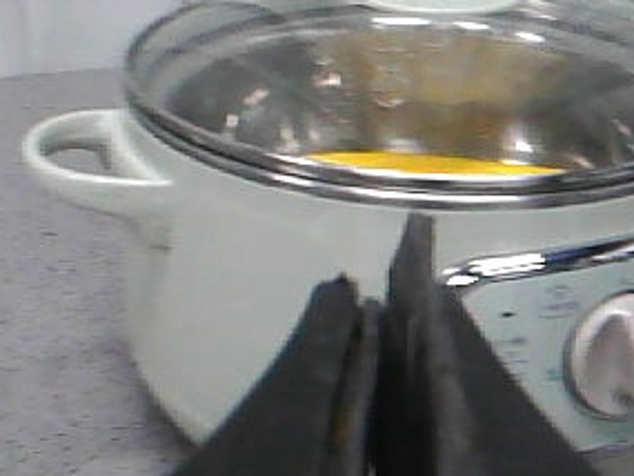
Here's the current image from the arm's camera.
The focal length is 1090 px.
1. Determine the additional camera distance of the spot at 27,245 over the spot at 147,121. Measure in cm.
about 21.3 centimetres
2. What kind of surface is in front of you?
It is a grey speckled countertop.
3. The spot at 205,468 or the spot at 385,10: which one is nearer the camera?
the spot at 205,468
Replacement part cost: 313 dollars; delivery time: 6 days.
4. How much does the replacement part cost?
The replacement part costs 313 dollars.
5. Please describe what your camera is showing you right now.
I see a pale electric cooking pot with a clear lid, and something yellow is visible through the lid. The pot has a loop-shaped handle on its left side and a control knob on a front panel. My dark gripper fingers reach in from the bottom of the view.
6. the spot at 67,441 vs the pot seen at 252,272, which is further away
the spot at 67,441
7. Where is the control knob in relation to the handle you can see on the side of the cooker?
The knob is on the front panel, to the right of and lower than the side handle.
